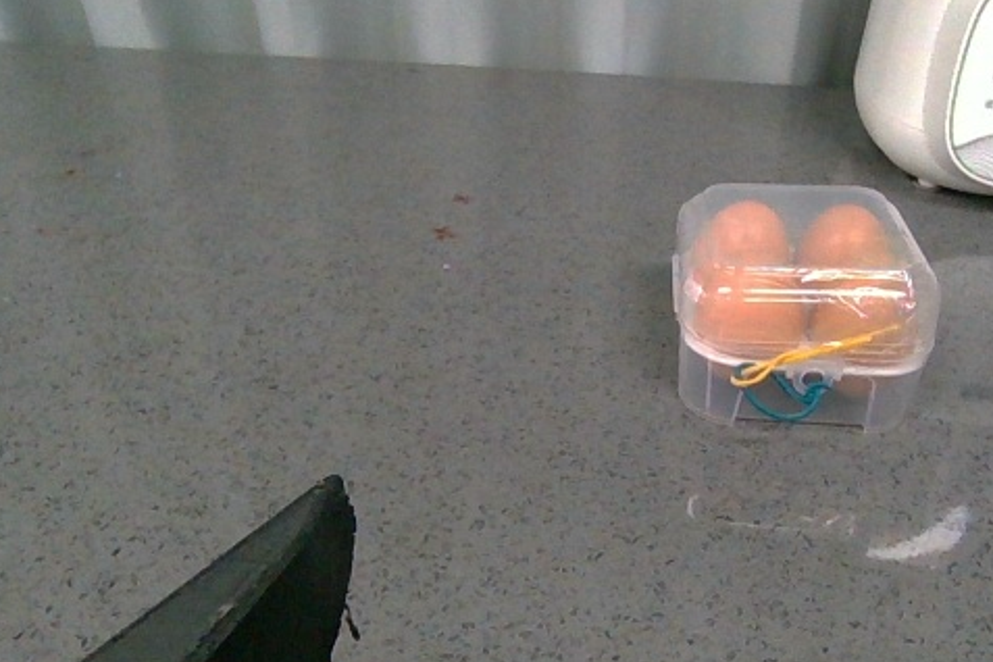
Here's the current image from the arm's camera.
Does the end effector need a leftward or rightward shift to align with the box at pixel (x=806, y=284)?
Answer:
My answer: right.
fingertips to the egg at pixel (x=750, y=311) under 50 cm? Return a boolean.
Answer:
true
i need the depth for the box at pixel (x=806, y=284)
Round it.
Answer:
Maybe 31 cm.
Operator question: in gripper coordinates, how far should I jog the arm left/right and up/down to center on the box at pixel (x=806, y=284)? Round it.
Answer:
It's 6 cm to the right and 7 cm down.
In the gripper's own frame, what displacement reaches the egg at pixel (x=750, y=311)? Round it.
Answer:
The hand-frame displacement from the fingertips to the egg at pixel (x=750, y=311) is 4 cm to the right, 8 cm down and 19 cm forward.
